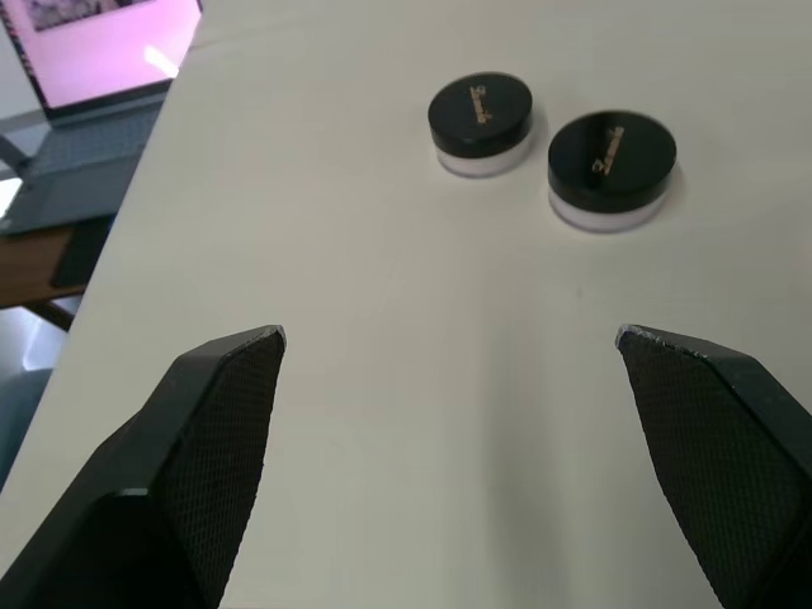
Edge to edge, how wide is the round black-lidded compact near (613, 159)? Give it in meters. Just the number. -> 0.052
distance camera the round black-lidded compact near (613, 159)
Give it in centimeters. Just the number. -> 22.5
